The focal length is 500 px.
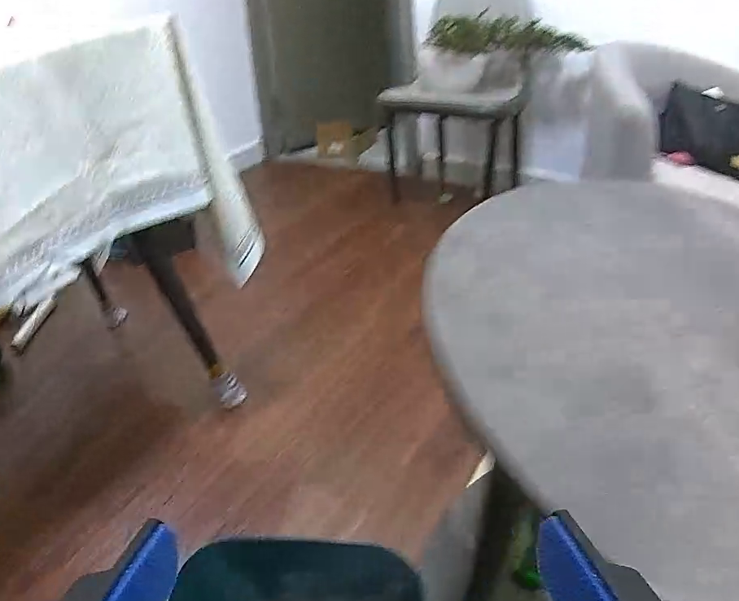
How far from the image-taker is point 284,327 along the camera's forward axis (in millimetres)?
1179

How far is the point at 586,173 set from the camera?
126.6 cm

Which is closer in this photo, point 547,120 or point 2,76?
point 2,76

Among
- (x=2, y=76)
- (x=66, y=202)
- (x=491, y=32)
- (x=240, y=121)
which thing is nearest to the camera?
(x=2, y=76)

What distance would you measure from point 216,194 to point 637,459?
0.66 meters

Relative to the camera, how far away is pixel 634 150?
929 millimetres

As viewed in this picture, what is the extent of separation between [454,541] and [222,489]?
1.404ft

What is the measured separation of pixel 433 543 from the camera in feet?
1.78

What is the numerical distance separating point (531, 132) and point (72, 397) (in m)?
1.71

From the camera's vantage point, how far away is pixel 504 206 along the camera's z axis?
0.40 metres

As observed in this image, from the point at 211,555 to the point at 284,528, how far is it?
0.34 metres

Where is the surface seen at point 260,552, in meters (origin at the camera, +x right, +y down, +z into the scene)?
(-0.100, 0.228, 0.409)

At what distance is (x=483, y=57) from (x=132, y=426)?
141.4 cm

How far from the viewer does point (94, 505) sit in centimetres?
74.6

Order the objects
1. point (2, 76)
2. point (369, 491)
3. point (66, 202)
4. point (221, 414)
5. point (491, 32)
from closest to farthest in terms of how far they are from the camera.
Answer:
point (2, 76), point (66, 202), point (369, 491), point (221, 414), point (491, 32)

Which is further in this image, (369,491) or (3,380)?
(3,380)

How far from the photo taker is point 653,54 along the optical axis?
117.6 centimetres

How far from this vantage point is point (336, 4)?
2.38 m

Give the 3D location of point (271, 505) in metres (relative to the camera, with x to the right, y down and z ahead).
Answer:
(-0.160, 0.329, 0.751)

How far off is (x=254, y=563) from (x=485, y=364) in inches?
13.01

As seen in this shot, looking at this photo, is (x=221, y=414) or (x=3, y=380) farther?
(x=3, y=380)

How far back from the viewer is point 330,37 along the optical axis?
8.023 ft

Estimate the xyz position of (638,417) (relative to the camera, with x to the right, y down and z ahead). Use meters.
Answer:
(0.120, 0.048, 0.194)
